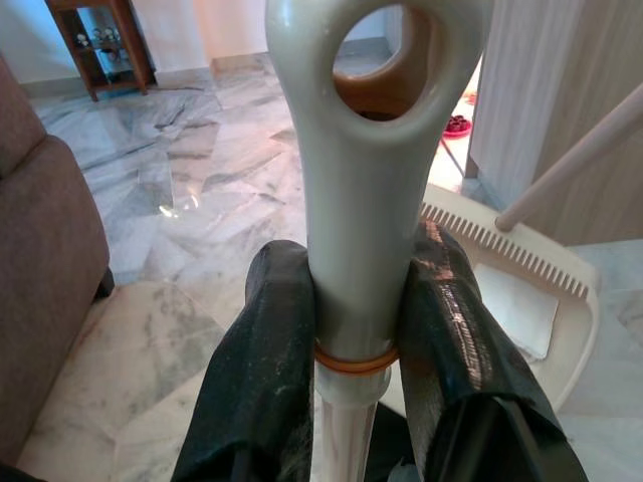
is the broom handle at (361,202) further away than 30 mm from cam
Yes

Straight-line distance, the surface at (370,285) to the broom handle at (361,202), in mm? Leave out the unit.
17

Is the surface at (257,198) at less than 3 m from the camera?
Yes

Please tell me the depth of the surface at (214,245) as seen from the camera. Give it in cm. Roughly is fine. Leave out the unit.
127

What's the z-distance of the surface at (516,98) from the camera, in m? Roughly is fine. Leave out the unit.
1.01

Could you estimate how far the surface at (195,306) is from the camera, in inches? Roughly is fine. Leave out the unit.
43

